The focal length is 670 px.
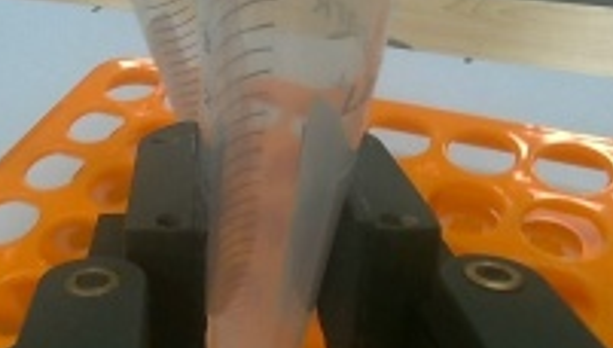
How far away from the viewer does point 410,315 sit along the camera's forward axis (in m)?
0.08

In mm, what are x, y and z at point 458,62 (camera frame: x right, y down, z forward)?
(68, -51, 316)

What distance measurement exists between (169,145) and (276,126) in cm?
3.3

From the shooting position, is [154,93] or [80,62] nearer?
[154,93]

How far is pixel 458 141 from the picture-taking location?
0.655 ft

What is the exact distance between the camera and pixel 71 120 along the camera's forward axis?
0.21m

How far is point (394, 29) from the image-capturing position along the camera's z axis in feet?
1.24

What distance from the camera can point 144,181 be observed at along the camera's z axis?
3.40 inches

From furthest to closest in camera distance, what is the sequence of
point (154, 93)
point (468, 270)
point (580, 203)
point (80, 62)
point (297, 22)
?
1. point (80, 62)
2. point (154, 93)
3. point (580, 203)
4. point (468, 270)
5. point (297, 22)

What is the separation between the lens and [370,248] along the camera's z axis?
0.08 meters

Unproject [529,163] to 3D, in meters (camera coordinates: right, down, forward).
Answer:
(0.058, -0.003, 0.187)

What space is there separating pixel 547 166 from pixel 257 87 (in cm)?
14.2

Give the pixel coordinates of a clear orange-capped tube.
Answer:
(279, 126)

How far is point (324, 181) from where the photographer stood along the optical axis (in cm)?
7.5

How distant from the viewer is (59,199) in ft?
0.59

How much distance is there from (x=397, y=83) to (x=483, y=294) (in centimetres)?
23.6

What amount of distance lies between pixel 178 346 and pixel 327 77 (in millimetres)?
38

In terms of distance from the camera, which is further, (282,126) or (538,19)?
(538,19)
